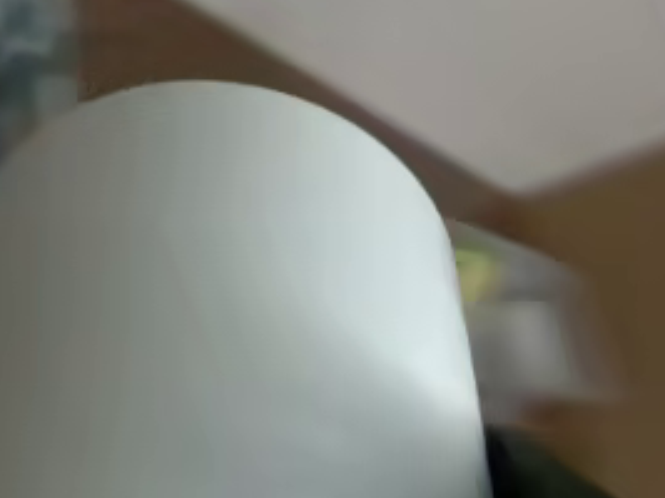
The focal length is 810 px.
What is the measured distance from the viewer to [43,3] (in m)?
0.36

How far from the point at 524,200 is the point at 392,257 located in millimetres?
1143

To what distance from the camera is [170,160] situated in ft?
0.28

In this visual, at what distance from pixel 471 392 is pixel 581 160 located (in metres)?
1.09

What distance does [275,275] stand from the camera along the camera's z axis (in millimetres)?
80

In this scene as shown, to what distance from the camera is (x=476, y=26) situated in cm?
79.4

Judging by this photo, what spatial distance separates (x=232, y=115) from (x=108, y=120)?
15 millimetres

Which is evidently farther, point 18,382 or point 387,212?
point 387,212

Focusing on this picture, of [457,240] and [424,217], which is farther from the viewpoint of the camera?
[457,240]

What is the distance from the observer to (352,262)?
87 millimetres

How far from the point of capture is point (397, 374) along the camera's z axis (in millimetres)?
81

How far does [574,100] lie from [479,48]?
192 mm

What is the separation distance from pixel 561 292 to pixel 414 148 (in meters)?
0.22

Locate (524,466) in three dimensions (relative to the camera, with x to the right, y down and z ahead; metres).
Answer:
(0.018, 0.021, 0.086)

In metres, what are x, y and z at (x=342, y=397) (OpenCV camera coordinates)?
(0.001, 0.013, 0.076)

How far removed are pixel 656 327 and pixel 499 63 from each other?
0.41 meters

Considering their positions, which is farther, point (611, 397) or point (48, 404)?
point (611, 397)

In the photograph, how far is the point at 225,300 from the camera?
76 mm

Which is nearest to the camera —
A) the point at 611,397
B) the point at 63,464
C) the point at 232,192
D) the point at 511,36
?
the point at 63,464

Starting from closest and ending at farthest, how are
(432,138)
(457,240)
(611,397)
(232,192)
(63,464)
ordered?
(63,464) < (232,192) < (457,240) < (432,138) < (611,397)

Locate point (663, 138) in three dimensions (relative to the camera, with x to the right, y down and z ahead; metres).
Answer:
(0.408, -0.143, 1.115)

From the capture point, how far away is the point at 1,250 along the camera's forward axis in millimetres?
83

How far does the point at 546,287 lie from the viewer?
905mm
